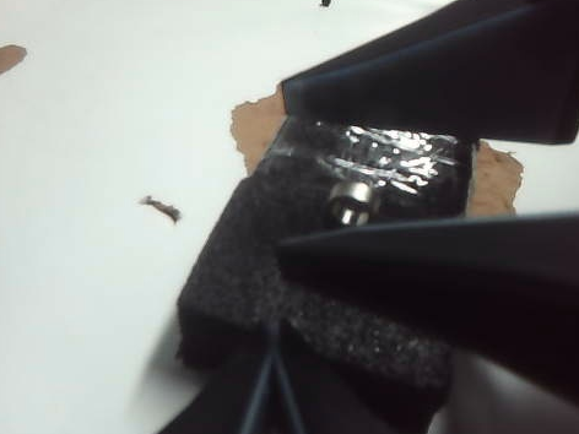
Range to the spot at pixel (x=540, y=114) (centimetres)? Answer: Approx. 13 cm
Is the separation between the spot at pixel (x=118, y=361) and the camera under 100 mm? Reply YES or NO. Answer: NO
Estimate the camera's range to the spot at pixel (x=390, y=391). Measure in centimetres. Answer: Approx. 14 cm
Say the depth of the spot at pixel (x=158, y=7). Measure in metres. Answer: Approx. 0.30 m
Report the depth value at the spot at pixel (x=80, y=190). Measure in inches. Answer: Approx. 8 in
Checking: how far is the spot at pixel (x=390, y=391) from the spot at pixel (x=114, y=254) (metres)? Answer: Approx. 0.11 m
